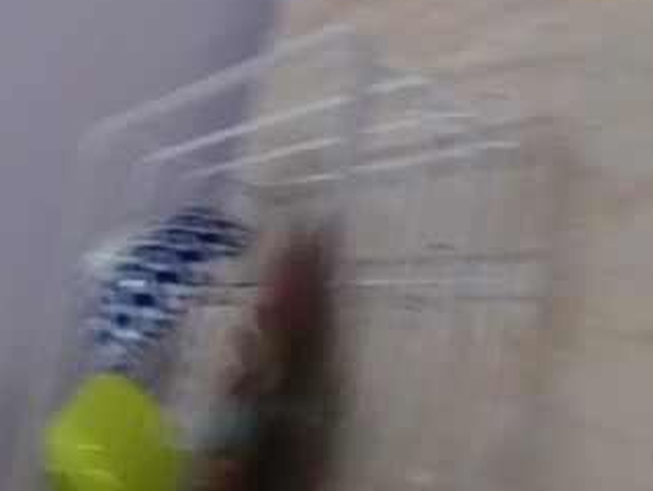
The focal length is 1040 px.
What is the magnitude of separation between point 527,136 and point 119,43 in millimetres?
364

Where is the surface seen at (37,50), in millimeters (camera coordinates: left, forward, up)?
(199, 700, 133)

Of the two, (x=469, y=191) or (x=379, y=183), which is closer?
(x=469, y=191)

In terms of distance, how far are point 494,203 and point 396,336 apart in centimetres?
8.8

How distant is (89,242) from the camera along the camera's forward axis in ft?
2.388

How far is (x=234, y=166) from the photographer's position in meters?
0.709

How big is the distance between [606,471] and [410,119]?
0.783ft

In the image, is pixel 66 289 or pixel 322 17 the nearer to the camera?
pixel 322 17

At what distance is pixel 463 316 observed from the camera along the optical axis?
479 mm

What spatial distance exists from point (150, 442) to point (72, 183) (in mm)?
256

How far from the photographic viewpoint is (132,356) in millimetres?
545

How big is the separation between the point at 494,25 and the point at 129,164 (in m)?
0.325

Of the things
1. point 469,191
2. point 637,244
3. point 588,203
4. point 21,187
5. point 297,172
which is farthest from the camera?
point 21,187

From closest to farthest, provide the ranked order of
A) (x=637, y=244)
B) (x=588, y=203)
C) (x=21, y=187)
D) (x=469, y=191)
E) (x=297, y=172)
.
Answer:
1. (x=637, y=244)
2. (x=588, y=203)
3. (x=469, y=191)
4. (x=297, y=172)
5. (x=21, y=187)

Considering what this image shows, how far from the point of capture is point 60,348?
721mm

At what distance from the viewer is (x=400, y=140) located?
559 millimetres

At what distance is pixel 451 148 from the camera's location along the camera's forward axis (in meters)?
0.518

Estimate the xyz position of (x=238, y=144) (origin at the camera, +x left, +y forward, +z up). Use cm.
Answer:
(6.2, 73.6, 7.2)

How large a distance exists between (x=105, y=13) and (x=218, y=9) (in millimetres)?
88

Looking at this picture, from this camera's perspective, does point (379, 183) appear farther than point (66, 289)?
No

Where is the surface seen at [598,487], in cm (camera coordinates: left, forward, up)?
(-10.3, 38.5, -9.3)

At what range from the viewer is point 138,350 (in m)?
0.542

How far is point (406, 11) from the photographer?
1.922 feet
